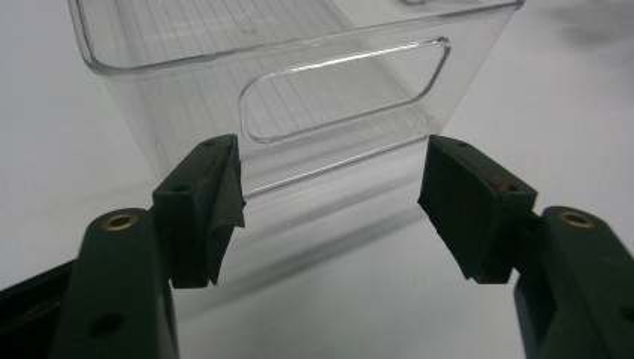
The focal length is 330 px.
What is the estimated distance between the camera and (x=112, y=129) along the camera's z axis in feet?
0.553

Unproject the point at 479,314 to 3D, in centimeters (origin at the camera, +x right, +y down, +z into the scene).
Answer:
(6.8, 5.7, 13.6)

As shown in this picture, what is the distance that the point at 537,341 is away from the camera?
66 millimetres

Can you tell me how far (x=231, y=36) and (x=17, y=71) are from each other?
124 millimetres

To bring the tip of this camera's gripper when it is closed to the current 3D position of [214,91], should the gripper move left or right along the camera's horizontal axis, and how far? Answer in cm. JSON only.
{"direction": "left", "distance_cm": 3.6}

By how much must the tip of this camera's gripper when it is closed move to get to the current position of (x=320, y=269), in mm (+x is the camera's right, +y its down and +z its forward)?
(-3, 43, 32)

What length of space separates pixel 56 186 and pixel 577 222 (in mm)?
193

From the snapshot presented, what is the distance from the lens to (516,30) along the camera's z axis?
0.271 meters

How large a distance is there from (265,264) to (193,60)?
0.086m

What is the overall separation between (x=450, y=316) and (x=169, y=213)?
0.390 feet

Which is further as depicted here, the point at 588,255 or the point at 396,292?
the point at 396,292

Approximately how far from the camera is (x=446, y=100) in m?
0.168

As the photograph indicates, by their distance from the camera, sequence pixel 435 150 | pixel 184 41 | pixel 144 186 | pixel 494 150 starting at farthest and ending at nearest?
pixel 184 41, pixel 494 150, pixel 144 186, pixel 435 150

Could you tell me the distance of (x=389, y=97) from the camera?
0.205m

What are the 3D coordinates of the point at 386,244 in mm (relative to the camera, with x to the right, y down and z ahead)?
(32, 30, 150)

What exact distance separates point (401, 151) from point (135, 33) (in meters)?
0.189

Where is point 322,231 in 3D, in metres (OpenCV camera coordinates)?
(0.002, 0.024, 0.150)

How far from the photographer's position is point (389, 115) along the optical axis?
19.5 centimetres

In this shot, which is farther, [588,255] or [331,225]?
[331,225]

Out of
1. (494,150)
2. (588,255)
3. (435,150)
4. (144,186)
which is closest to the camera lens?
(588,255)

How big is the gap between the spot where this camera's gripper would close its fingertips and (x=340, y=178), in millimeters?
60

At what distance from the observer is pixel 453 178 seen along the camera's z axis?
91 mm

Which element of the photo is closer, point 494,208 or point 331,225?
point 494,208

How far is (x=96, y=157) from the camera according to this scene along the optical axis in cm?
15.8

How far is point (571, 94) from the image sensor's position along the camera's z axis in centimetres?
22.9

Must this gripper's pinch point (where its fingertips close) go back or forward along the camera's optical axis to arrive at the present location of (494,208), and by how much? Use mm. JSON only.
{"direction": "back", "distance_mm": 32}
